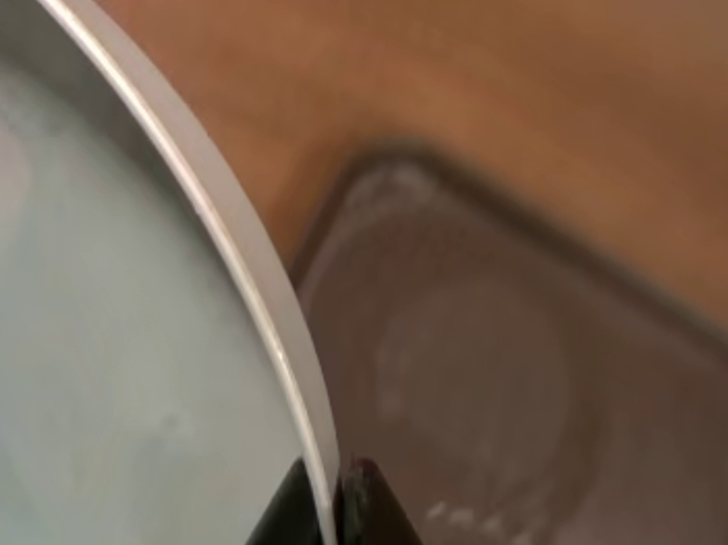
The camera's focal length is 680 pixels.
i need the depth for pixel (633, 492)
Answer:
0.364m
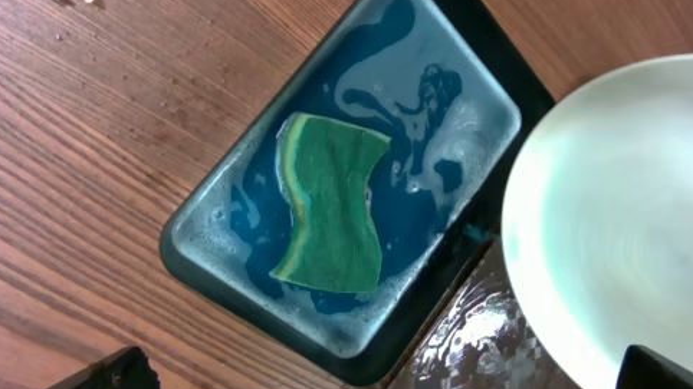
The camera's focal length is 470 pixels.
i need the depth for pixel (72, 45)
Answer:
0.277m
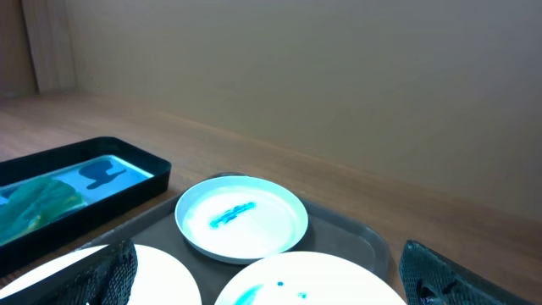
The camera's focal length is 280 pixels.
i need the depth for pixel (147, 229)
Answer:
0.359m
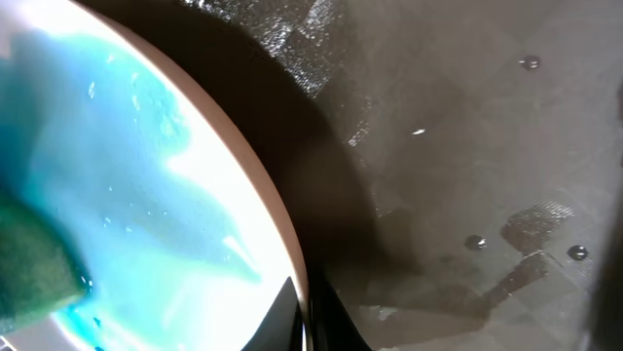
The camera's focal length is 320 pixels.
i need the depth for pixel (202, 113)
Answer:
0.085m
